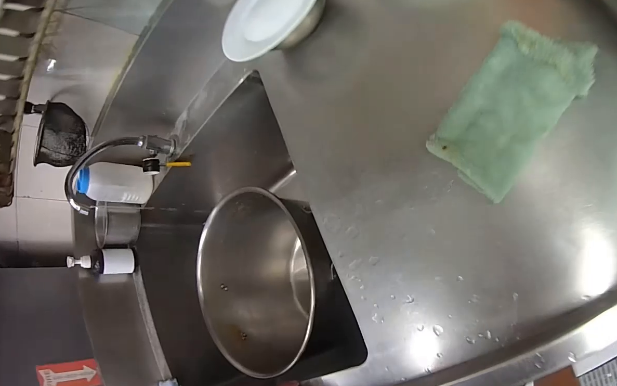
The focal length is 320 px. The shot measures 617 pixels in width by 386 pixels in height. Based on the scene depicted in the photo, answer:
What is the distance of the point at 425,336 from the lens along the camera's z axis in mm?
303

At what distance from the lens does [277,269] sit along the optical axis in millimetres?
844

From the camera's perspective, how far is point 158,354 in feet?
2.356

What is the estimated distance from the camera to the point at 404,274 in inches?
12.95

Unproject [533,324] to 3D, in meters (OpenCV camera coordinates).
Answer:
(0.217, 0.127, 0.236)

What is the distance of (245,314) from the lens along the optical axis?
0.740 meters

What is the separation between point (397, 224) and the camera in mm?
340

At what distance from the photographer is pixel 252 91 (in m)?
0.597

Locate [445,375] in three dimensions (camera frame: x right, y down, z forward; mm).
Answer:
(146, 199, 284)

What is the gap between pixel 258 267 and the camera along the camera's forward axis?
0.820m

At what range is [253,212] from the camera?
835mm
